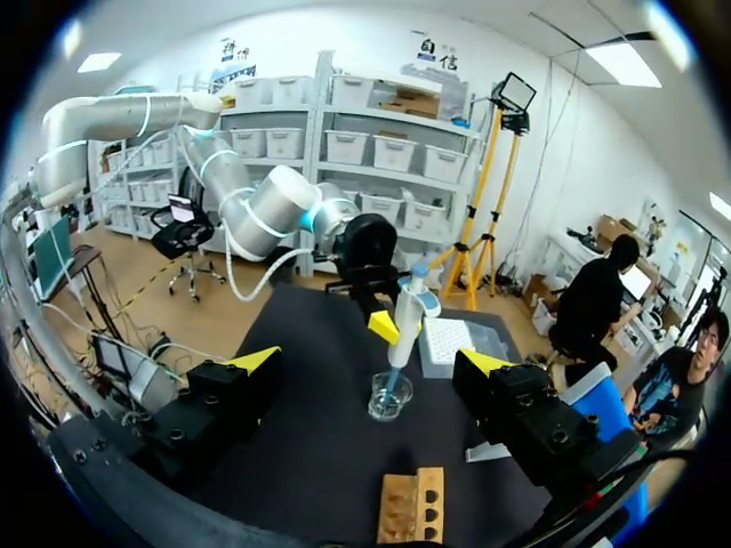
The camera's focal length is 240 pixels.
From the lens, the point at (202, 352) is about 1.2 meters away.
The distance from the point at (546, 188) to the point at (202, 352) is 3.2 meters.
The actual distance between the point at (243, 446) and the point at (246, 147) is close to 1.9 meters.
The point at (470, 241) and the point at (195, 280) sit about 2.6 meters from each other.
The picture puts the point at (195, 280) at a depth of 1.7 meters.
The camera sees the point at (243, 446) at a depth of 0.3 meters.
